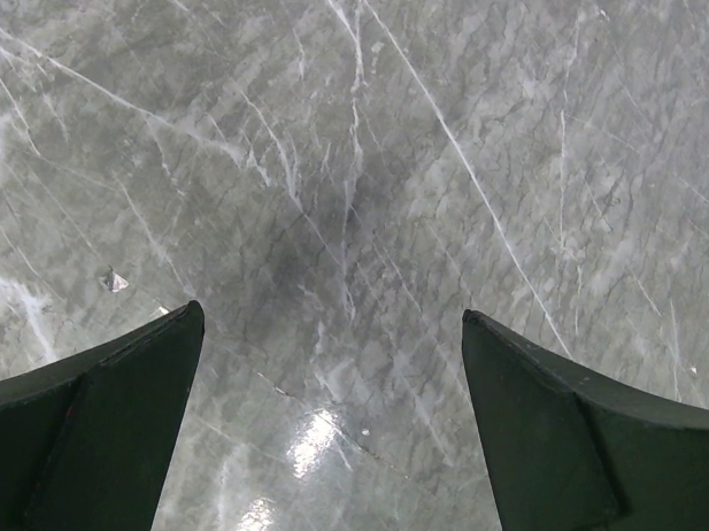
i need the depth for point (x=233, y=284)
24.7 centimeters
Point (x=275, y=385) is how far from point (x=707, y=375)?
31.0 centimeters
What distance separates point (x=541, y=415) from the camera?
8.9 centimeters
